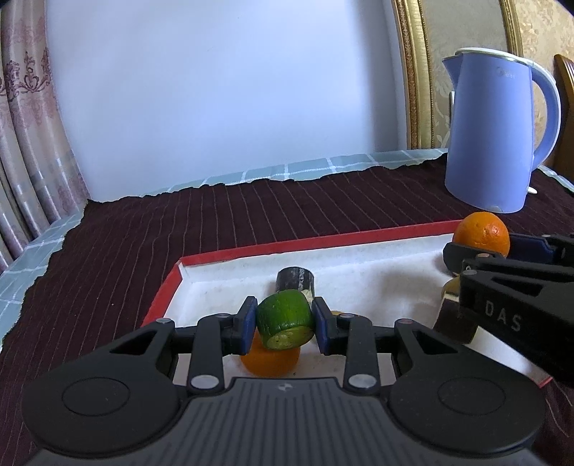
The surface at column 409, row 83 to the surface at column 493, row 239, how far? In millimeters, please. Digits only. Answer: 586
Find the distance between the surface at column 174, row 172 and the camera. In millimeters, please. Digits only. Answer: 861
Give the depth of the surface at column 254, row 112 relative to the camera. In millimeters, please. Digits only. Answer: 733
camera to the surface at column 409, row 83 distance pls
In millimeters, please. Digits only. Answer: 533
